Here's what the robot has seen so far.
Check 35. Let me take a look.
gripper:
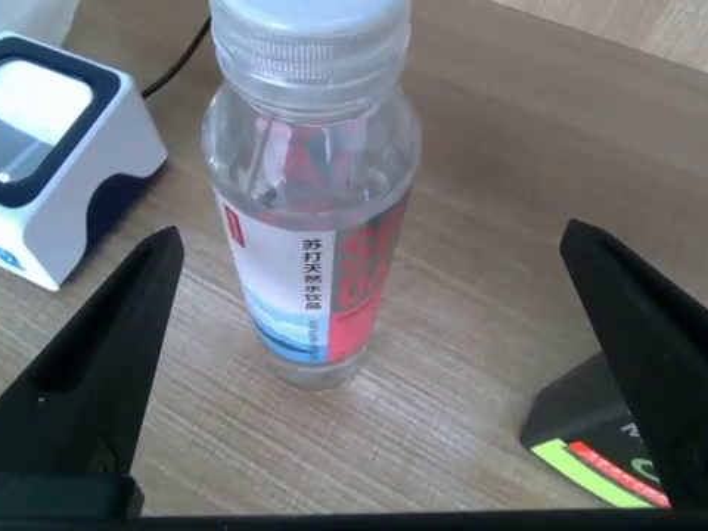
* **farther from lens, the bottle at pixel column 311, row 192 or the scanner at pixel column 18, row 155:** The scanner.
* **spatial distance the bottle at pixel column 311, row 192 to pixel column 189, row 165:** 22.5 cm.
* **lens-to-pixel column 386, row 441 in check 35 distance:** 24.3 cm.
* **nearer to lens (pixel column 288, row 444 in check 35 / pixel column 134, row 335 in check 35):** Pixel column 134, row 335 in check 35.
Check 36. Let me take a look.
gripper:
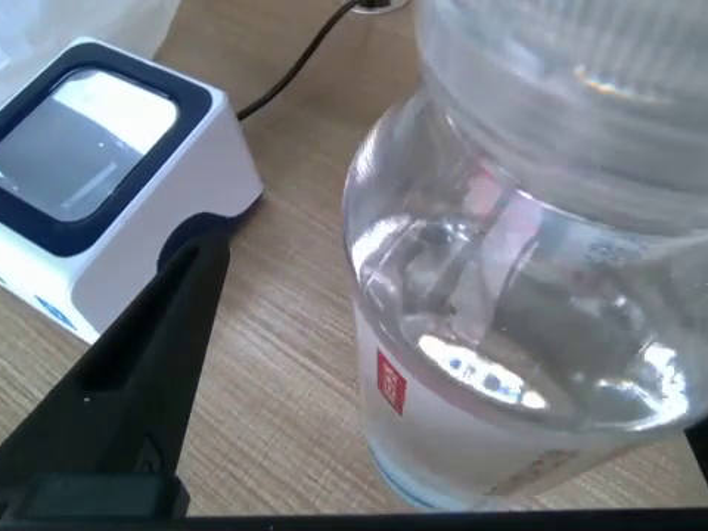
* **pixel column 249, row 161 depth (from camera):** 24.8 cm.
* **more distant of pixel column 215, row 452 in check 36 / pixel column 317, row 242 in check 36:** Pixel column 317, row 242 in check 36.
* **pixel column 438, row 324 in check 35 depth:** 27.4 cm.
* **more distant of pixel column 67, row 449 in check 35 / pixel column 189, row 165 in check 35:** Pixel column 189, row 165 in check 35.
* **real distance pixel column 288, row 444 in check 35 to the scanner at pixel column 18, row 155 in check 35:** 20.4 cm.
